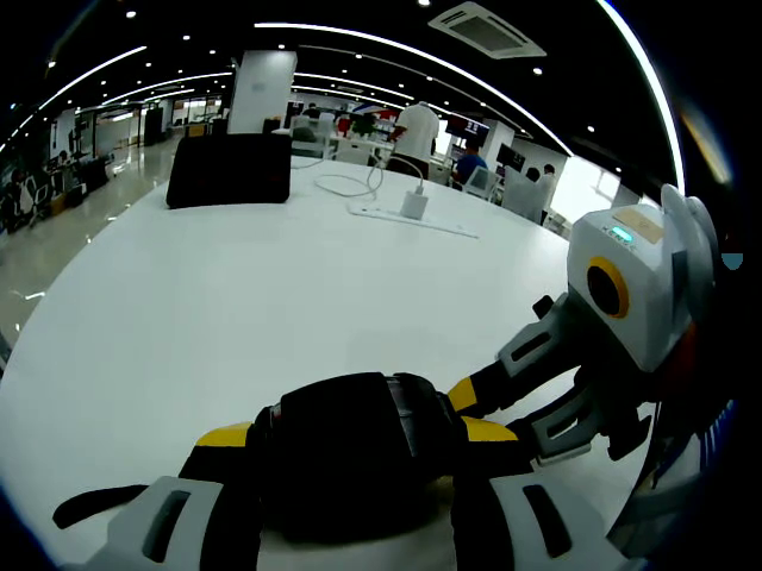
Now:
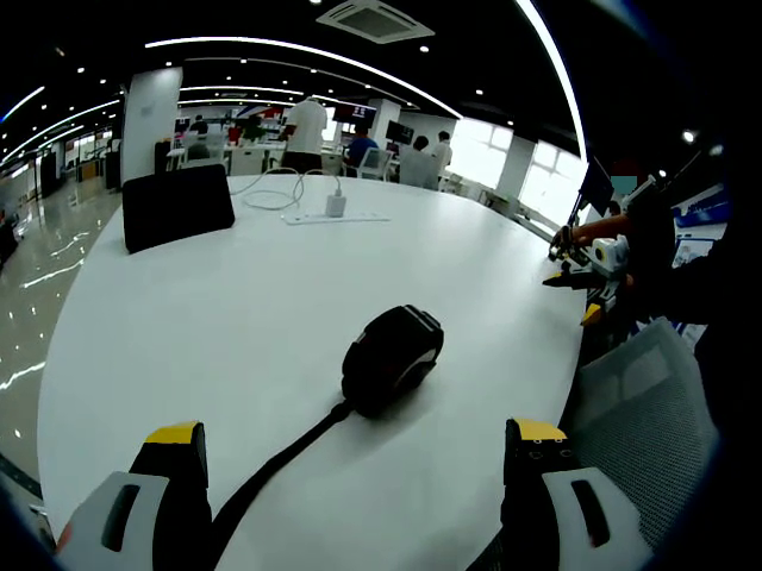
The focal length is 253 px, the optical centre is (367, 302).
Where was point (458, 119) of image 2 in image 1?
[569, 156]
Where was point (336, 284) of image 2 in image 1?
[368, 294]
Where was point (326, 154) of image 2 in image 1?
[435, 164]
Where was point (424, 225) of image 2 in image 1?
[515, 253]
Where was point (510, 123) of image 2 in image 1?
[618, 169]
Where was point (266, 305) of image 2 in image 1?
[263, 294]
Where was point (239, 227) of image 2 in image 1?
[295, 205]
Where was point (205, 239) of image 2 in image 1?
[250, 208]
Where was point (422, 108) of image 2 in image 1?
[534, 138]
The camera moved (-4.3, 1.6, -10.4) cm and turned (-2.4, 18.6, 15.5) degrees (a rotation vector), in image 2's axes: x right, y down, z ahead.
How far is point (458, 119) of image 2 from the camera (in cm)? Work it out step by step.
In image 1: (569, 156)
Lens distortion: too large to triangulate
Depth by eye ≈ 478.2 cm
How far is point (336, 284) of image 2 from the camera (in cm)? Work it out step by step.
In image 1: (368, 294)
Lens distortion: small
Corrected for the turn = (368, 294) rotated by (2.4, -18.6, -15.5) degrees = (280, 294)
Shift in x = 280 - 336 = -56 px
Pixels from centre = 280 - 367 = -87 px
Depth = (focal length · move right - pixels from centre · move ahead) / shift = (253 · (-4.3) - (-87) · (-10.4)) / (-56) = (-1087.9 - 904.8) / (-56) = -1992.7 / (-56) = 35.6 cm
